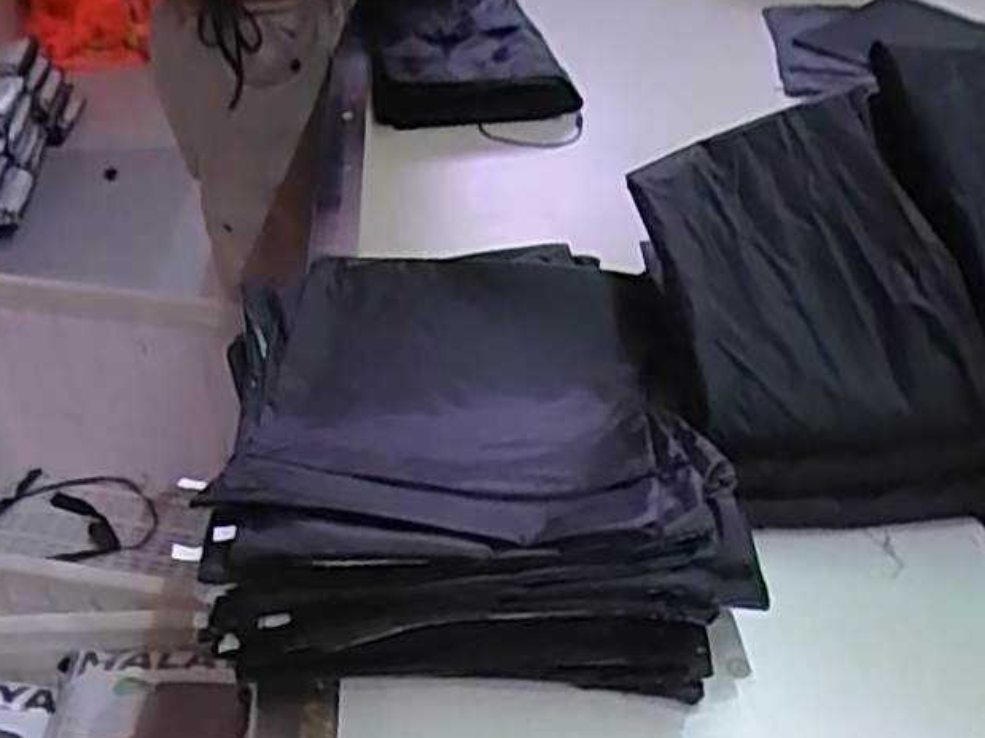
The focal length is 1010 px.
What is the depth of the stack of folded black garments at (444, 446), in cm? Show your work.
Edges: (193, 504), (738, 504)
True size ≈ 37.9 cm
Size in the image = 738 − 193 = 545 px
Distance from the camera = focal length × true size ÷ size in the image = 1010 × 37.9 ÷ 545 = 70.2 cm
